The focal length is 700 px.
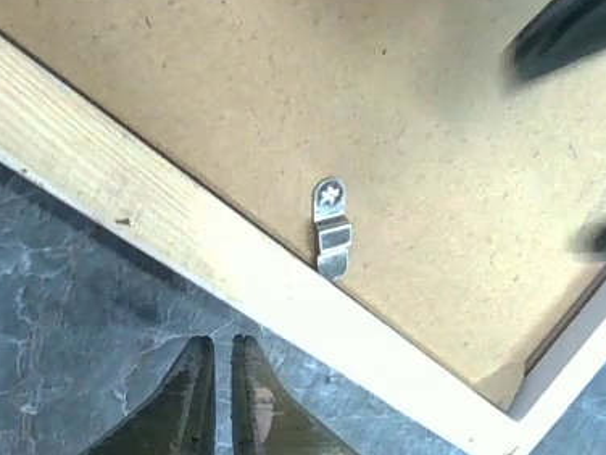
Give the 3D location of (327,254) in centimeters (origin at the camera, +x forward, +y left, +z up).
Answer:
(15.3, -0.5, -0.6)

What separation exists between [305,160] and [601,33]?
0.057 meters

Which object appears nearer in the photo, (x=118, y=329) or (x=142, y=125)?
(x=142, y=125)

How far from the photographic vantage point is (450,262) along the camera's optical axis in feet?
0.578

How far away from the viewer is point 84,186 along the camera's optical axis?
11.1 cm

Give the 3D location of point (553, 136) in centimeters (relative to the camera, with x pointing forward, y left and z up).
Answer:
(17.7, -6.0, 2.2)

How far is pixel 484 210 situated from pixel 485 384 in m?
0.057

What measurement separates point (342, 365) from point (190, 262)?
0.049 meters

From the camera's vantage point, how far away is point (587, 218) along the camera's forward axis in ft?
0.644

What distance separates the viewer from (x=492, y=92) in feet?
0.530

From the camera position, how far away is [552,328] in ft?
0.682

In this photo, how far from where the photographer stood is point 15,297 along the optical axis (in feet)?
0.436

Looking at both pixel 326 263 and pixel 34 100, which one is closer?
pixel 34 100

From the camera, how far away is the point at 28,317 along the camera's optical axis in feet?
0.446

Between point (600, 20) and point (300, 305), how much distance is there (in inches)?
2.95

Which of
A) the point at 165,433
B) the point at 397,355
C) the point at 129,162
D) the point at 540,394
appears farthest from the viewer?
the point at 540,394

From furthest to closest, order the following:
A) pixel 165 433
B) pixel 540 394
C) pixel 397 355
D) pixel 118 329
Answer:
1. pixel 540 394
2. pixel 397 355
3. pixel 118 329
4. pixel 165 433

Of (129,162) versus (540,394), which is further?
(540,394)

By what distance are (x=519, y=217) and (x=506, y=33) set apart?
0.048 m

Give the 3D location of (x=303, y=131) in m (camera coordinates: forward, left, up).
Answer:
(0.140, 0.000, 0.019)

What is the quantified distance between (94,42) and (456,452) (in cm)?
17.5

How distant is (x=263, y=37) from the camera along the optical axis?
0.128 meters

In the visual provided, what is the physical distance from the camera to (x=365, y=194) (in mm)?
154
